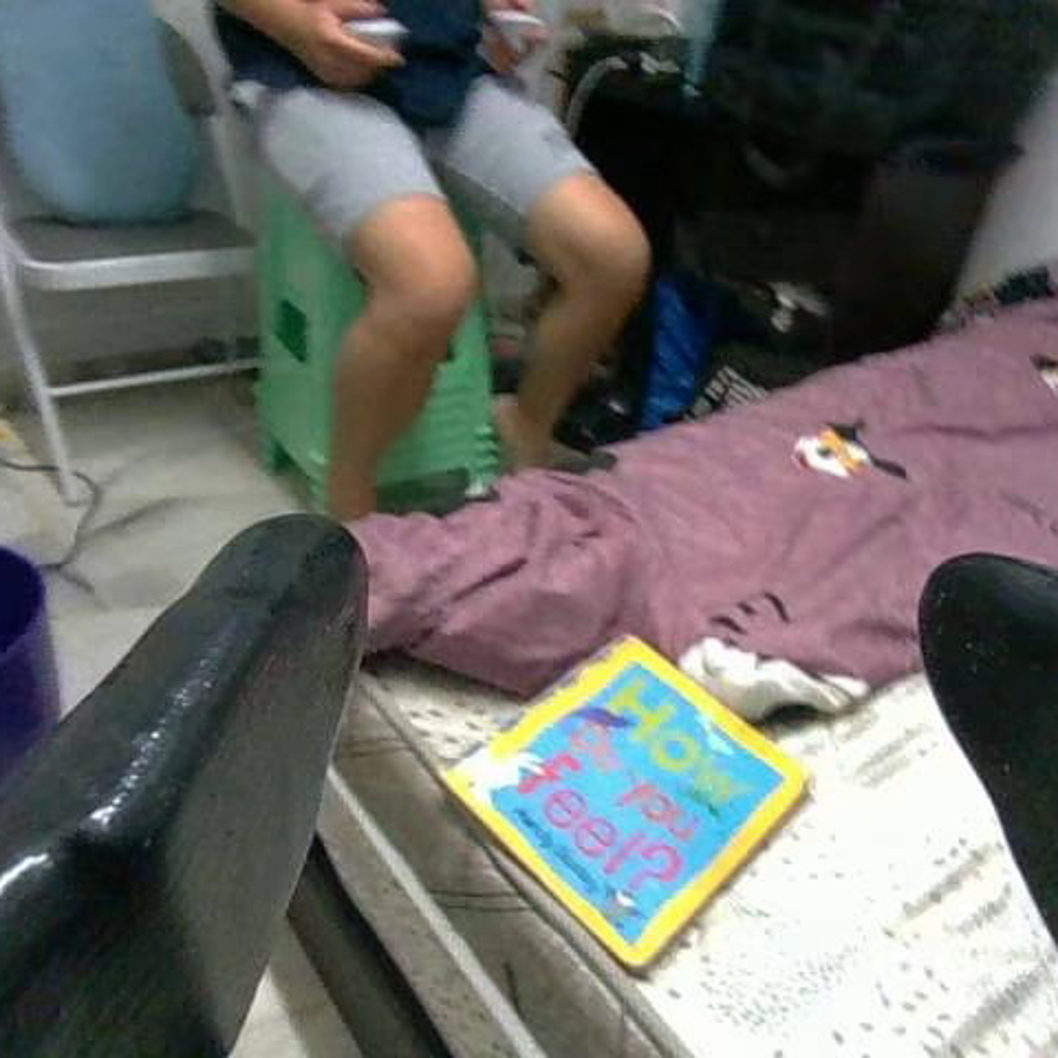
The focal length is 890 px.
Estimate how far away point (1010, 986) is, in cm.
49.1
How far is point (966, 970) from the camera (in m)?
0.496
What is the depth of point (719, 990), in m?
0.477
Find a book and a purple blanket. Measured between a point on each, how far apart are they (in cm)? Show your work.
Book: at (629, 787), depth ≈ 56.8 cm
Purple blanket: at (776, 527), depth ≈ 83.8 cm
Difference across the image ≈ 22.2 cm
Depth difference = 83.8 − 56.8 = 27.0 cm
Distance = √(difference across the image² + depth difference²) = √(22.2² + 27.0²) = 35.0 cm
